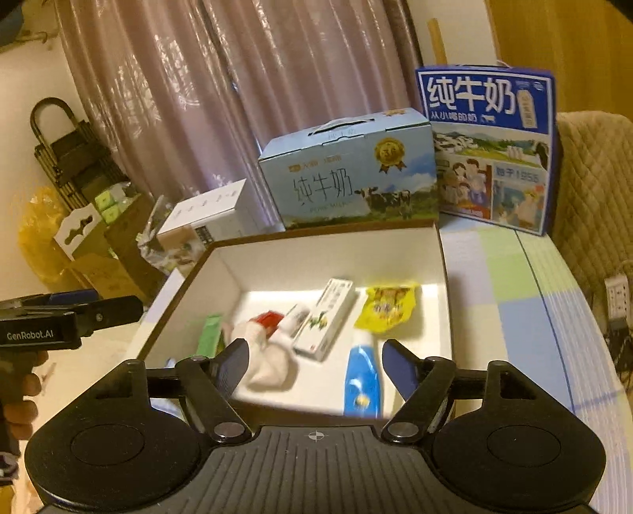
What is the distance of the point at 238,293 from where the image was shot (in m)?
0.518

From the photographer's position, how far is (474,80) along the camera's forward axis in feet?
1.054

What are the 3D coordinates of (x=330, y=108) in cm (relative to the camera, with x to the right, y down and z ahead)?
(6.4, -77.9, 123.9)

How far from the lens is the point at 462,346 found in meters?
0.329

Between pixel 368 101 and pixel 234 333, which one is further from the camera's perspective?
pixel 368 101

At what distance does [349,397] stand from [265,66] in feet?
4.498

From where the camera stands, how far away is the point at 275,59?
1066 mm

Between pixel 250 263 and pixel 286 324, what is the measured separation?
4.80 inches

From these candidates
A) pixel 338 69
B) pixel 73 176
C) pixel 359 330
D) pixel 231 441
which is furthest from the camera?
pixel 73 176

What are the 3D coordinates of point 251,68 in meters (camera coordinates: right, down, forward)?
(-0.302, -0.953, 1.105)

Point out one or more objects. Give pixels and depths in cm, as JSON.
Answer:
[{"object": "blue tube", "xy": [362, 381], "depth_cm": 31.5}, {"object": "curtain", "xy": [237, 99], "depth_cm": 119.1}]

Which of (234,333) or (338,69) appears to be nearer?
(234,333)

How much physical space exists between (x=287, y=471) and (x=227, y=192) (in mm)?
579

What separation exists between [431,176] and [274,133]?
1112 millimetres

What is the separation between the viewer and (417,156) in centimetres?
41.2

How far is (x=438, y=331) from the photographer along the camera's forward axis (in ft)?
1.169

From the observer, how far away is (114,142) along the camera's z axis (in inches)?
55.80

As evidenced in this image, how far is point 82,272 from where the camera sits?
3.340 ft
